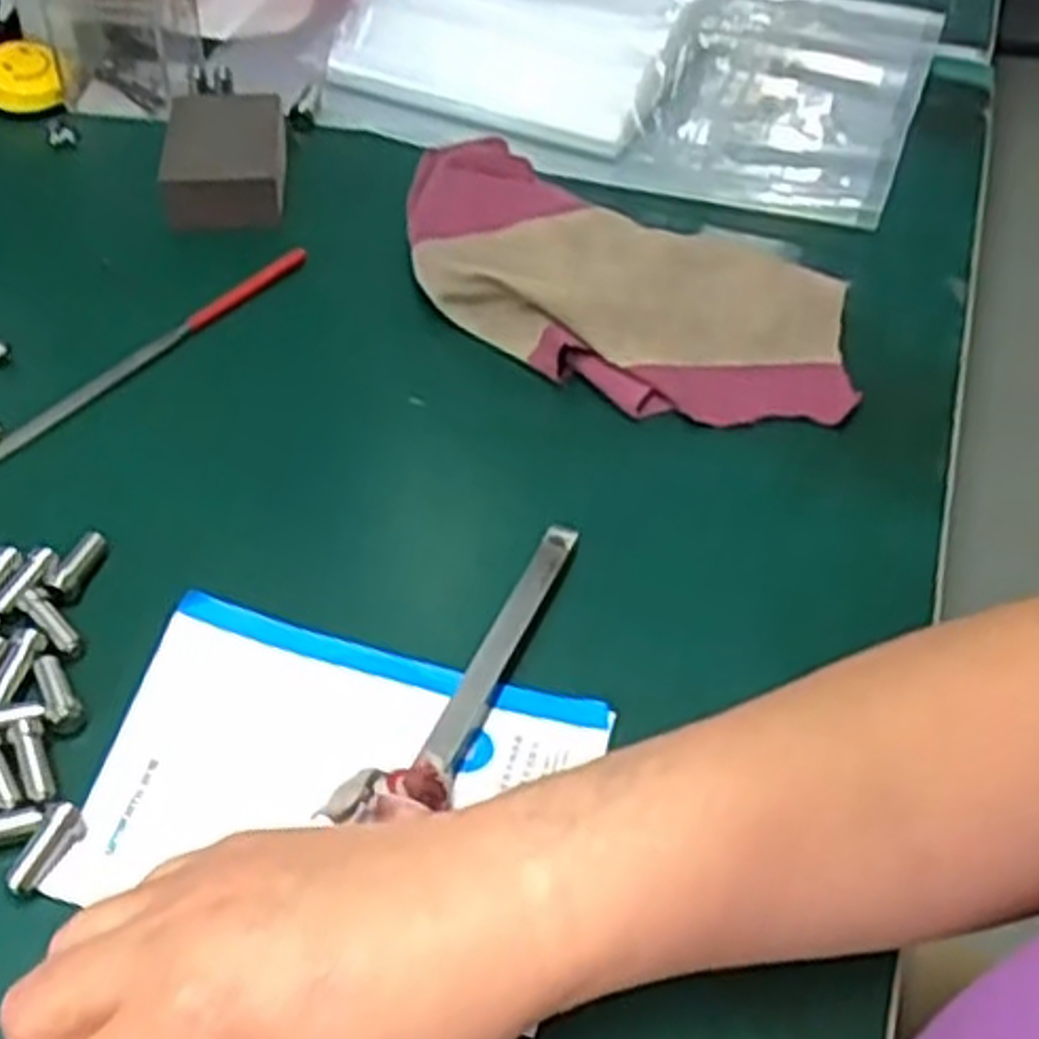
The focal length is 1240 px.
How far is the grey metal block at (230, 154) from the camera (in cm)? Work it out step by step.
Edges: (221, 92), (221, 231)
True size ~ 6.2 cm
Apparent size = 231 - 92 = 139 px
Distance from the camera = focal length * true size / apparent size = 1240 * 6.2 / 139 = 55.3 cm
